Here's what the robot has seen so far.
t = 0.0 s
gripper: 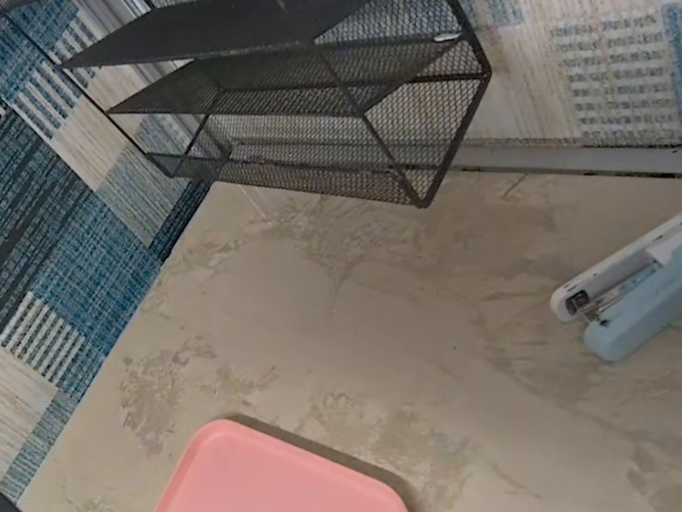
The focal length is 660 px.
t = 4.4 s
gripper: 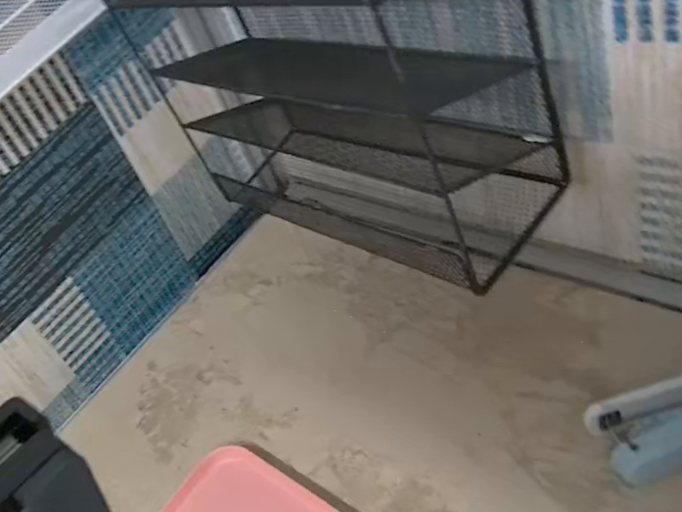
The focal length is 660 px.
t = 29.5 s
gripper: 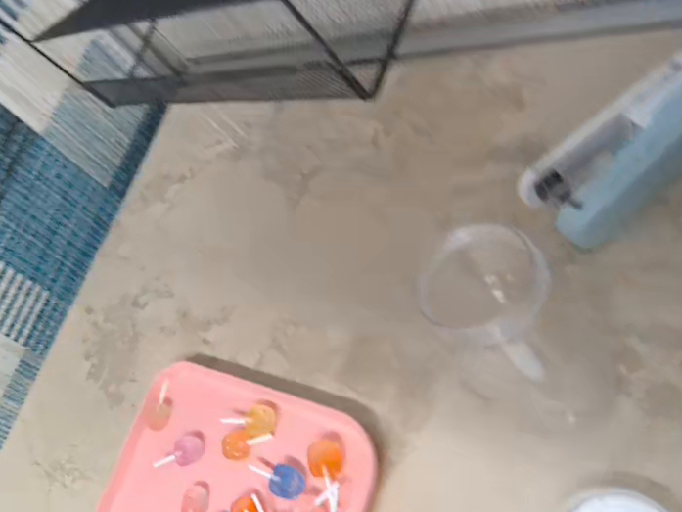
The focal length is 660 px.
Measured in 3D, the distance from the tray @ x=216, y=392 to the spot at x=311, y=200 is 17 centimeters.
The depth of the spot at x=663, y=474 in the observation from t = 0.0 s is 46 centimeters.
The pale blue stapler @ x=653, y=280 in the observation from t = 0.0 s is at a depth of 50 centimeters.
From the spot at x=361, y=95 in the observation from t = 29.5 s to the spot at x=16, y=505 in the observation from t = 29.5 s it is 48 centimeters.
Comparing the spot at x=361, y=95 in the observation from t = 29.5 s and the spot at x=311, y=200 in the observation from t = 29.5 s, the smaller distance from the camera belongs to the spot at x=361, y=95 in the observation from t = 29.5 s.
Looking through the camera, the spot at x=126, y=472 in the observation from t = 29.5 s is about 52 centimeters away.
